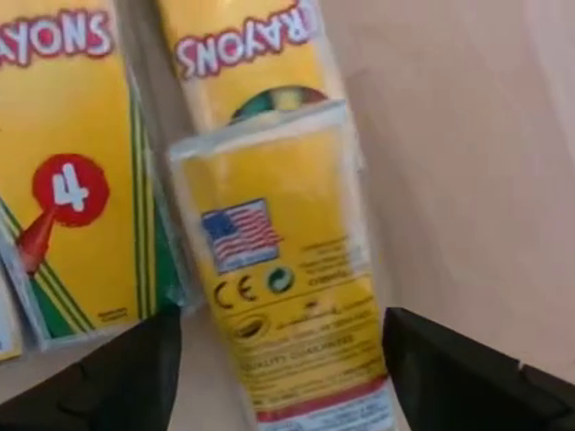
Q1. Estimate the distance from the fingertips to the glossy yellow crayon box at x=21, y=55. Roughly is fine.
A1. 8 centimeters

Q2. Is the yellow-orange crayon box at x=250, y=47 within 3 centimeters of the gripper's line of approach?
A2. no

